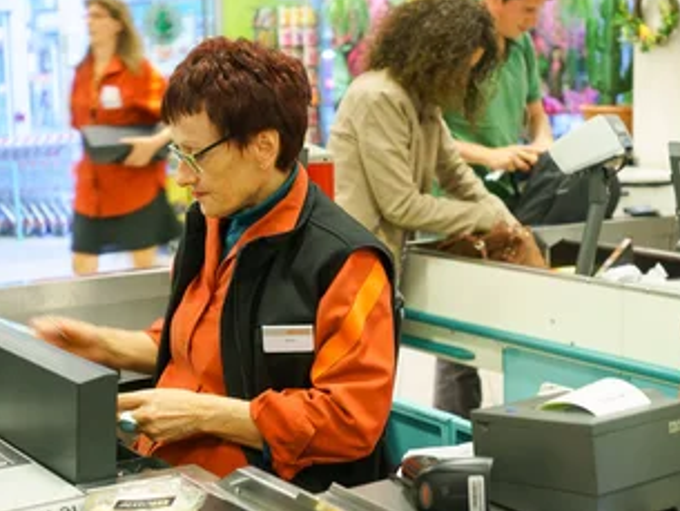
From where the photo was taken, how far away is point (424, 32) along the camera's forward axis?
3.77 meters

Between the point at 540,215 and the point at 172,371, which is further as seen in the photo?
the point at 540,215

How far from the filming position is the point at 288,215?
237 cm

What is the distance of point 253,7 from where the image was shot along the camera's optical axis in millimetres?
12052

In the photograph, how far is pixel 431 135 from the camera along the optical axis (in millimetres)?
4021

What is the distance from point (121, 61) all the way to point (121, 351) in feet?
14.7

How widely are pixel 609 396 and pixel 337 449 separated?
28.2 inches

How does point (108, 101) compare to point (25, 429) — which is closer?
point (25, 429)

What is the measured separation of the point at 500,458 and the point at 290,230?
2.53 ft

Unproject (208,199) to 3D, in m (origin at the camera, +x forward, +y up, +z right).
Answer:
(2.42, 0.10, -0.24)

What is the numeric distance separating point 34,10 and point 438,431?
27.4 feet

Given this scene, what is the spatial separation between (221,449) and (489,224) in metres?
1.95

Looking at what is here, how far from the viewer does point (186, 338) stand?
2.50 m

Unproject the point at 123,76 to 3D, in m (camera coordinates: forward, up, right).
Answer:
(6.95, 0.92, -1.11)

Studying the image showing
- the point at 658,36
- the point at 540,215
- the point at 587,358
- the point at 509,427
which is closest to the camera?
the point at 509,427

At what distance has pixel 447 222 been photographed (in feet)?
13.1

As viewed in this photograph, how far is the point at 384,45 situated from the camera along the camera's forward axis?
3873 millimetres

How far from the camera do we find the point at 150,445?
2404 mm

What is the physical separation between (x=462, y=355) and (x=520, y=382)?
0.25 metres

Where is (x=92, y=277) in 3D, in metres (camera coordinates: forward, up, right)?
(3.49, -0.06, -0.64)

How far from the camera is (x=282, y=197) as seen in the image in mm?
2390

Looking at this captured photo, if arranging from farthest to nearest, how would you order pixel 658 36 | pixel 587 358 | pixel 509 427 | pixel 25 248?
pixel 25 248, pixel 658 36, pixel 587 358, pixel 509 427

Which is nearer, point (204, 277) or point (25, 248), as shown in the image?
point (204, 277)
